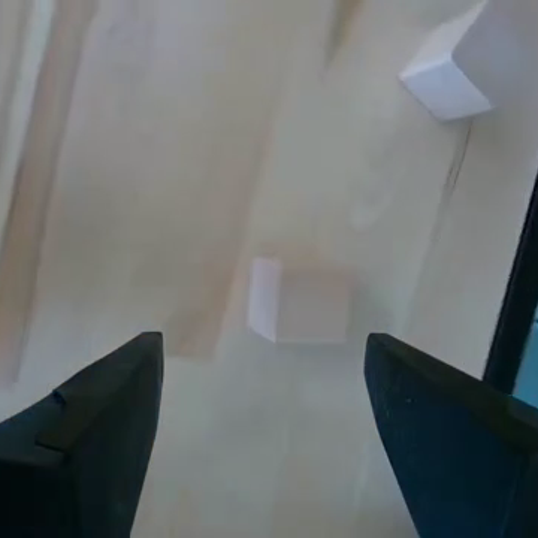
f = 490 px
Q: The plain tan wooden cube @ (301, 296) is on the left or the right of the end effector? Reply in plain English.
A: Easy: right.
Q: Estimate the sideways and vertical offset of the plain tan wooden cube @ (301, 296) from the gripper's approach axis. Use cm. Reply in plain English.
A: Move 2.1 centimeters to the right and 2.6 centimeters down.
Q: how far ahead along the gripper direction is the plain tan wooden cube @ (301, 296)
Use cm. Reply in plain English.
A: Around 9.8 centimeters to go.
